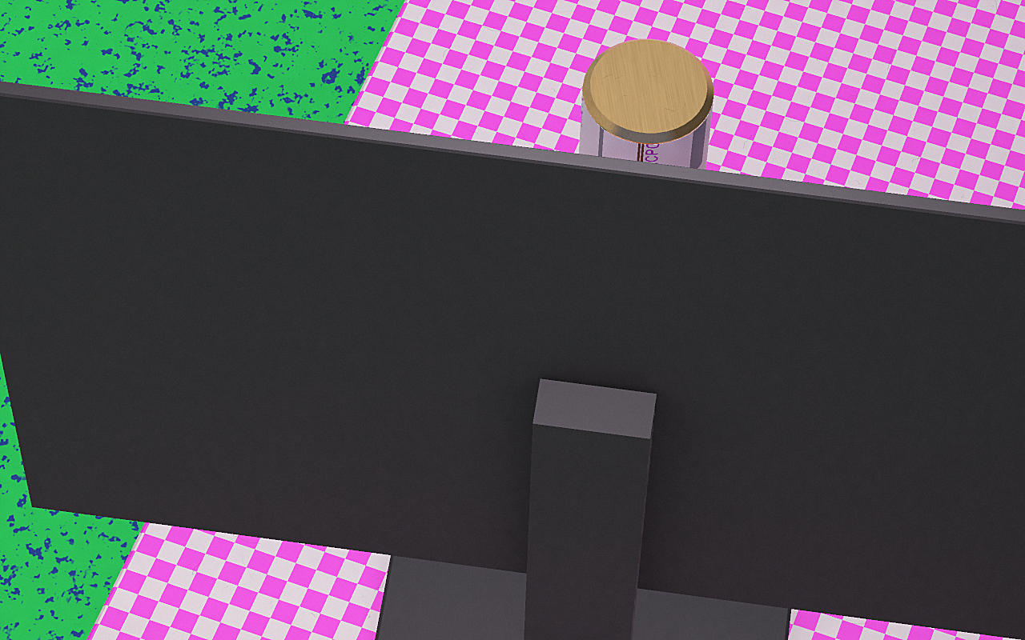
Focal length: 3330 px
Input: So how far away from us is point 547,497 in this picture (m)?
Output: 1.60
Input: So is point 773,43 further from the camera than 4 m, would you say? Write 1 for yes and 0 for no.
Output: 0
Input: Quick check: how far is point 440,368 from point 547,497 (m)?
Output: 0.09
